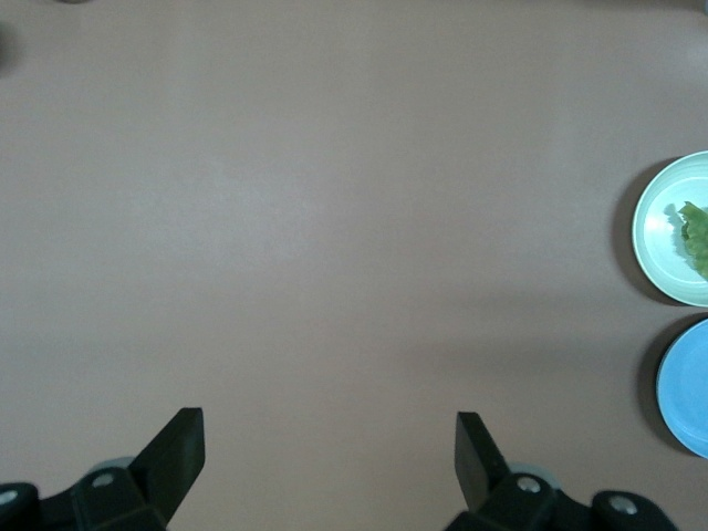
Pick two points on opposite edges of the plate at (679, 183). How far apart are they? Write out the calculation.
True size ≈ 16.6 cm
Edges: (669, 165), (669, 295)
Apparent size = 295 − 165 = 130 px
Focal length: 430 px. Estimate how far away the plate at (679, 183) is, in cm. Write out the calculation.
Distance = focal length × true size ÷ apparent size = 430 × 16.6 ÷ 130 = 54.9 cm
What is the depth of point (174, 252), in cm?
57.9
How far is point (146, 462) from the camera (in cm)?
11.7
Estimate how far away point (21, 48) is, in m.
0.579
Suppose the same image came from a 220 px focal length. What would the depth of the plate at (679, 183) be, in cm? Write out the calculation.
Distance = focal length × true size ÷ apparent size = 220 × 16.6 ÷ 130 = 28.1 cm
